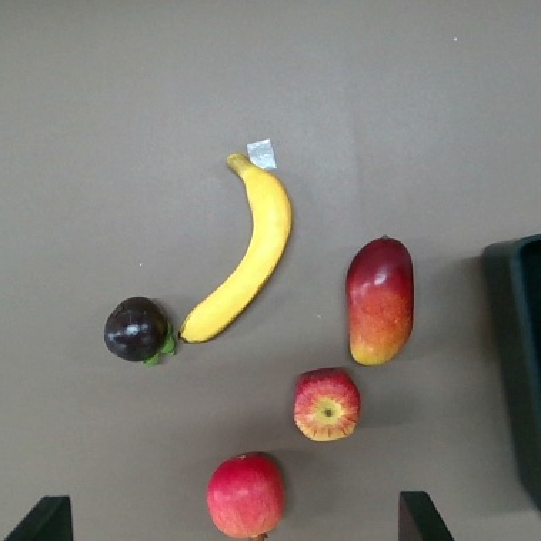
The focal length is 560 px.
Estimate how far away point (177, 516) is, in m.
0.59
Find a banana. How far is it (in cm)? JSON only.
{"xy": [249, 249], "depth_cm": 55.5}
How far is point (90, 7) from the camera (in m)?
0.53
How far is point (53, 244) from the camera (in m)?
0.56
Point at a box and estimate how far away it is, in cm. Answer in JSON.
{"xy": [506, 350], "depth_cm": 52.3}
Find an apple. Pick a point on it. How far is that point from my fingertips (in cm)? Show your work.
Where the fingertips would meet: at (239, 506), depth ≈ 16.4 cm
Apple: at (327, 403), depth ≈ 51.2 cm
Forward = object depth - fingertip depth = 51.2 - 16.4 = 34.8 cm
Right of the fingertips ≈ 6.0 cm
Down from the fingertips ≈ 3.6 cm
Total distance = √(forward² + right² + down²) = √(34.8² + 6.0² + 3.6²) = 35.5 cm
